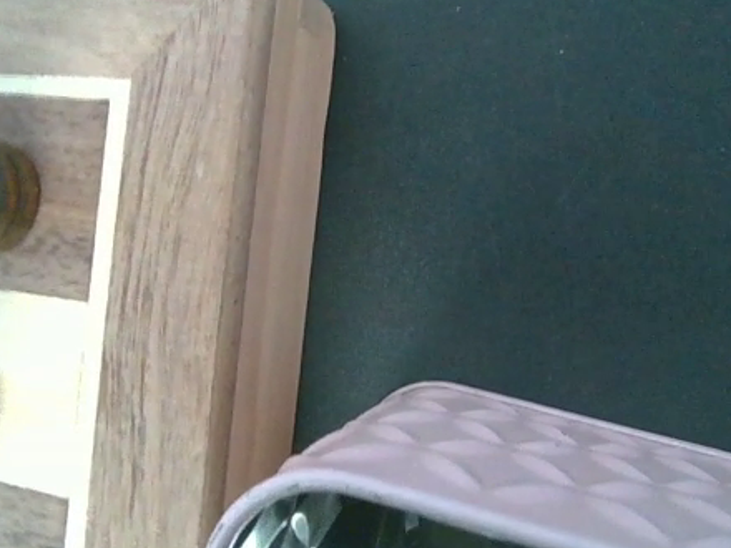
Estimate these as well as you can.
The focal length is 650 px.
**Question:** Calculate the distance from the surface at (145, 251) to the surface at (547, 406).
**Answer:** approximately 64 mm

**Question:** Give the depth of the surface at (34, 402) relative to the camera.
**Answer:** approximately 101 mm

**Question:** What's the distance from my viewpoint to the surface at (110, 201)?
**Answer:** approximately 98 mm

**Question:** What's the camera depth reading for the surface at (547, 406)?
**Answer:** approximately 100 mm

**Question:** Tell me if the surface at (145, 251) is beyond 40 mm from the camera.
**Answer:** yes

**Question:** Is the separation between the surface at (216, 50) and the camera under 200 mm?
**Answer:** yes

